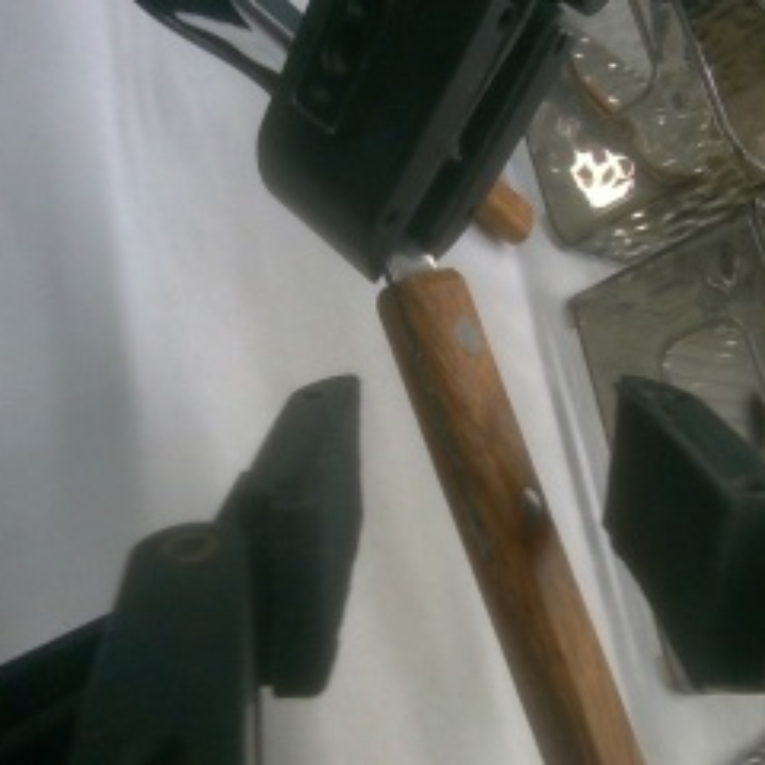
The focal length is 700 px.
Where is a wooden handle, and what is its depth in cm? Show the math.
Location: (460, 396)
Edge pixels: (465, 541), (546, 511)
Size in the image = sqrt((546 - 465)**2 + (541 - 511)**2) = 86 px
Physical size ~ 1.2 cm
Distance from the camera = focal length * physical size / size in the image = 700 * 1.2 / 86 = 9.8 cm
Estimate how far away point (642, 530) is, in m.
0.089
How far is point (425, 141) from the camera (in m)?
0.084
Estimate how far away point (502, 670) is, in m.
0.184
